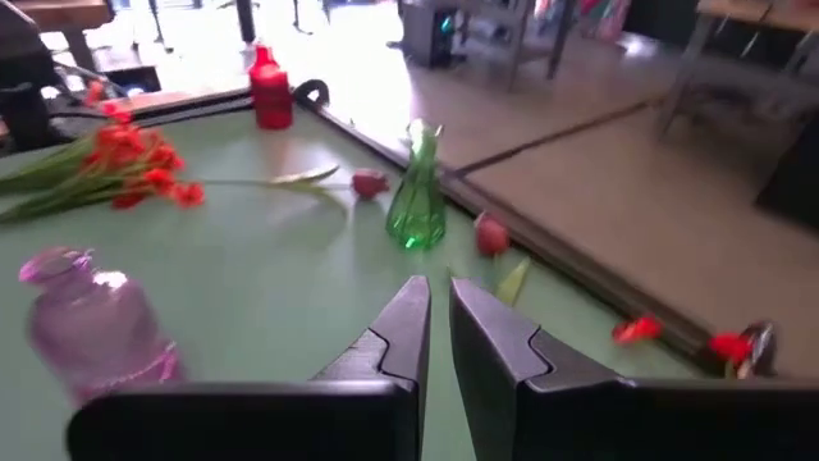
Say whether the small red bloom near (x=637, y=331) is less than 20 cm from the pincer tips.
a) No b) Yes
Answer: a
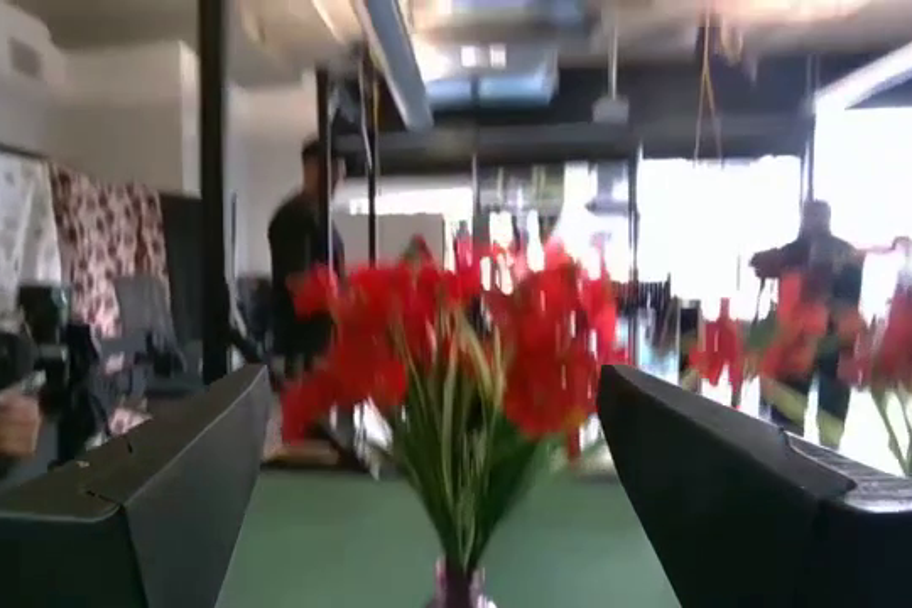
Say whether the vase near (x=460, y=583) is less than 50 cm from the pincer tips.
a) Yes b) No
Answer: a
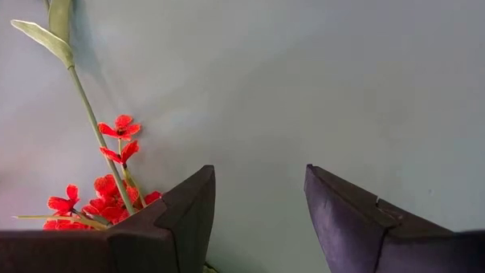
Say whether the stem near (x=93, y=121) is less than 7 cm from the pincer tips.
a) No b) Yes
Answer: a
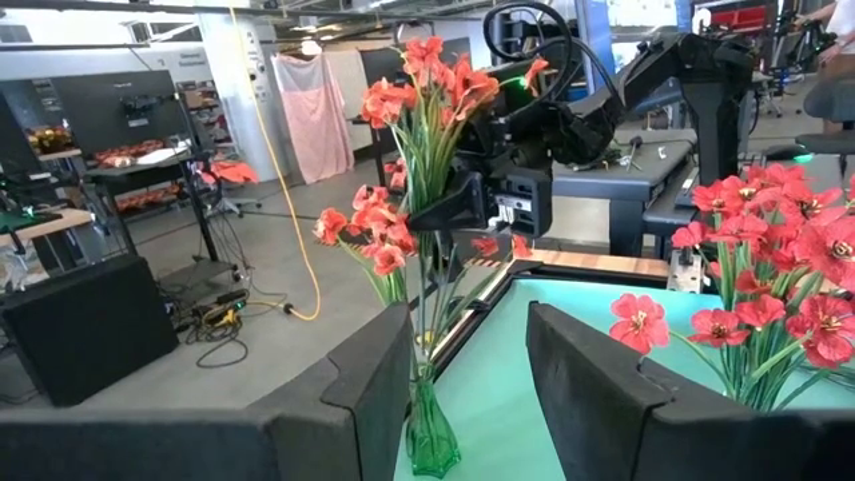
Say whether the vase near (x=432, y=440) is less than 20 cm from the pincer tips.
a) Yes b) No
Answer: b
